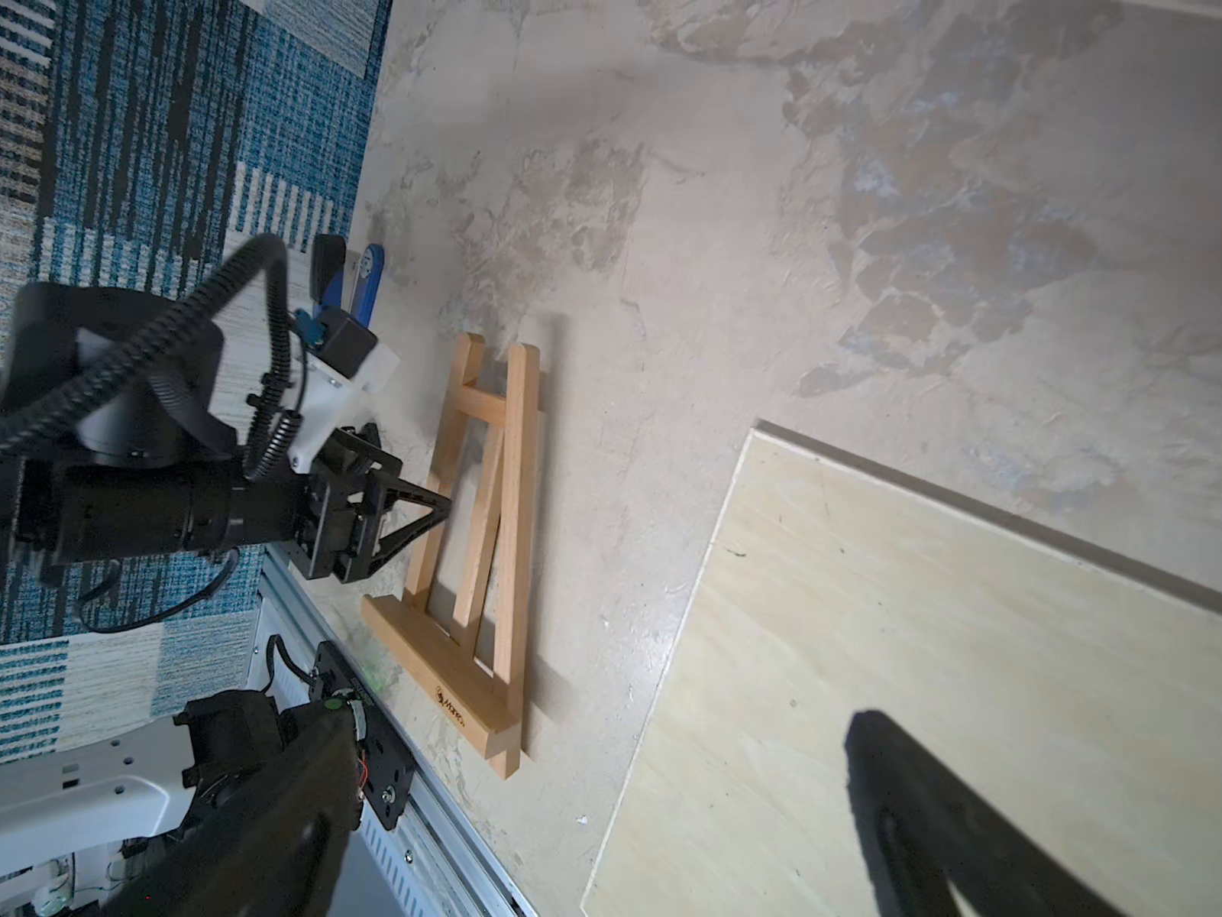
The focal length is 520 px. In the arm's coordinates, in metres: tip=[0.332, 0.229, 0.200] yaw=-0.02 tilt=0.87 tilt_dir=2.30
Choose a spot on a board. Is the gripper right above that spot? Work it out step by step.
Board: pixel (1100, 689)
Going straight down, the gripper lands at: (853, 619)
Error right in the image ≈ 0.080 m
Error up in the image ≈ -0.013 m
Image right, in the arm's axes = (cos(yaw), sin(yaw)) = (cos(-0.02), sin(-0.02)) = (1.000, -0.020)
Image up, in the arm's axes = (-sin(yaw), cos(yaw)) = (0.020, 1.000)
Move = error right × image right + error up × image up = 0.080 × (1.000, -0.020) + (-0.013) × (0.020, 1.000) = (0.080, -0.015) m
Target = tip + move = (0.332, 0.229) + (0.080, -0.015) = (0.412, 0.214) m
Distance to move = √(0.080² + (-0.015)²) = 0.081 m
Lined up (within 0.02 m)? 0.081 ≥ 0.02, so no
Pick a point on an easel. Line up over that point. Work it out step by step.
Easel: pixel (480, 698)
Going straight down, the gripper lands at: (853, 619)
Error right in the image ≈ -0.239 m
Error up in the image ≈ -0.074 m
Image right, in the arm's axes = (cos(yaw), sin(yaw)) = (cos(-0.02), sin(-0.02)) = (1.000, -0.020)
Image up, in the arm's axes = (-sin(yaw), cos(yaw)) = (0.020, 1.000)
Move = error right × image right + error up × image up = -0.239 × (1.000, -0.020) + (-0.074) × (0.020, 1.000) = (-0.240, -0.069) m
Target = tip + move = (0.332, 0.229) + (-0.240, -0.069) = (0.092, 0.160) m
Distance to move = √((-0.240)² + (-0.069)²) = 0.250 m
Lined up to begin with (within 0.02 m)? 0.250 ≥ 0.02, so no
